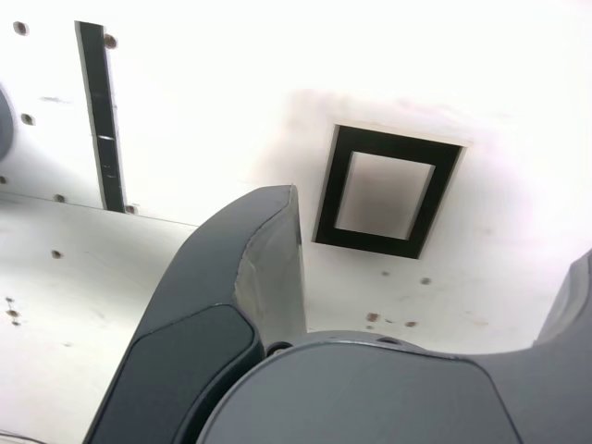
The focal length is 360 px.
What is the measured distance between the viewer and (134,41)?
0.251m

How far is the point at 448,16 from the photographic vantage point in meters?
0.229

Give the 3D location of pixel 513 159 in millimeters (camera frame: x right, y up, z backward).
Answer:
(168, 48, -272)

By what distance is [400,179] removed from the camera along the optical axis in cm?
28.7

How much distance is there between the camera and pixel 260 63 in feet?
0.827

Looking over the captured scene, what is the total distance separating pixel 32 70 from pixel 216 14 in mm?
148

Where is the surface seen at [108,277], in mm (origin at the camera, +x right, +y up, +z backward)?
(-187, -55, -364)

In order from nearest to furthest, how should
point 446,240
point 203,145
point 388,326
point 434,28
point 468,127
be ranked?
point 434,28
point 468,127
point 203,145
point 446,240
point 388,326

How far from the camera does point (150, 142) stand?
28.8cm

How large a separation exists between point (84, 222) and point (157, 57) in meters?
0.170

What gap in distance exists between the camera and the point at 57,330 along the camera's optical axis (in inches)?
16.20

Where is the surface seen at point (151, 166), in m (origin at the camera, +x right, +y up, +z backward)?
(-0.118, 0.047, -0.298)

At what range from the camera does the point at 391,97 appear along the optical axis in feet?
0.842

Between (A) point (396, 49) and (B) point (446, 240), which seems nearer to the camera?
(A) point (396, 49)

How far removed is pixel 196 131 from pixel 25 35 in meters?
0.133

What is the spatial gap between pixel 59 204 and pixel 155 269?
103 mm

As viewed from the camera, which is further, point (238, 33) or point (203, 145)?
point (203, 145)

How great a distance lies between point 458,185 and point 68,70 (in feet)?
1.015

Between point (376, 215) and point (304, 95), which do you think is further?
point (376, 215)

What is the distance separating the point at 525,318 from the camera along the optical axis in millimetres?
349

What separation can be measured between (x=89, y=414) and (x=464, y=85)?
59.4 cm

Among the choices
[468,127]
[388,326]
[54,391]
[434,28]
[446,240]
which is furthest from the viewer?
[54,391]

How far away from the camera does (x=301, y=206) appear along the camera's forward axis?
0.307m
